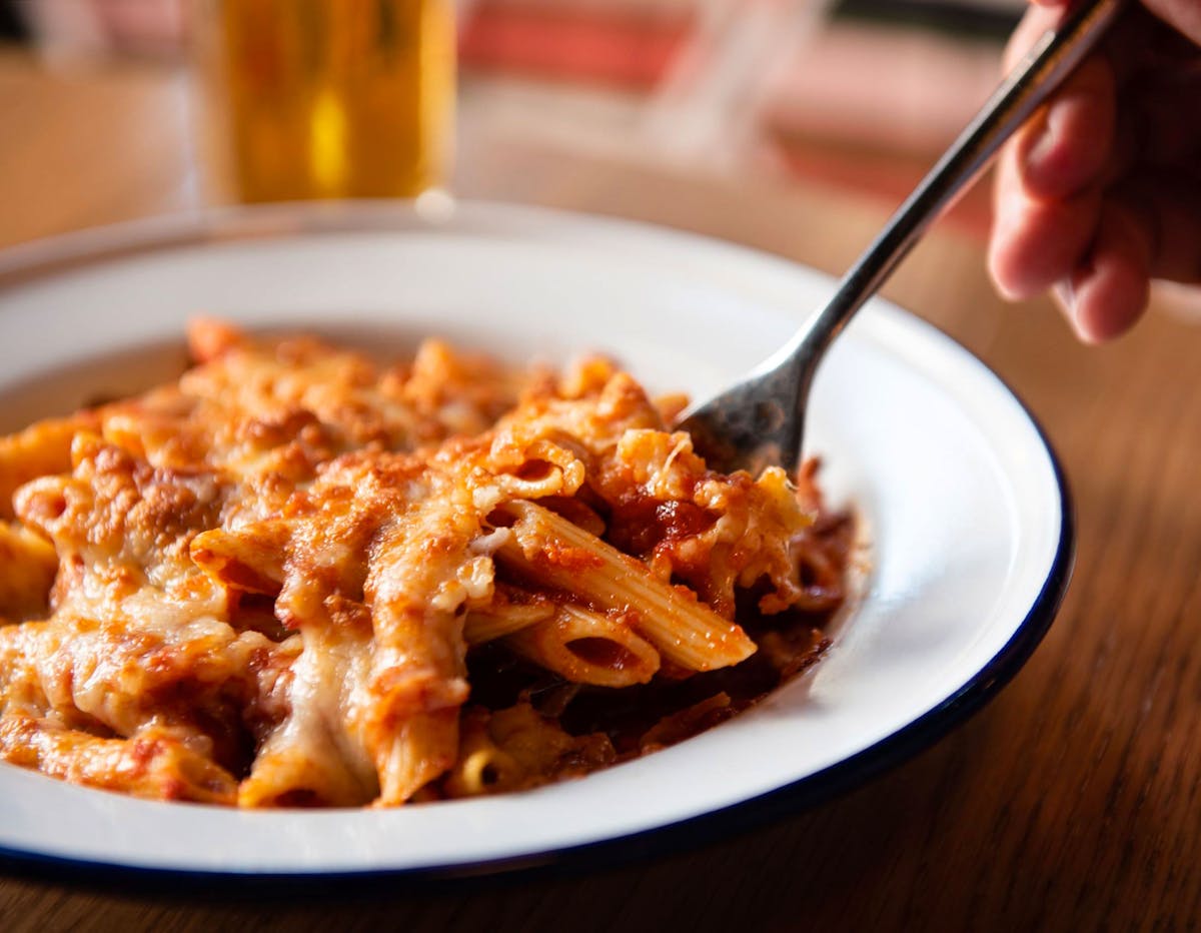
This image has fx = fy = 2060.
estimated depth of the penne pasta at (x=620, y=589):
325 mm
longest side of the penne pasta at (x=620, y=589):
45 mm
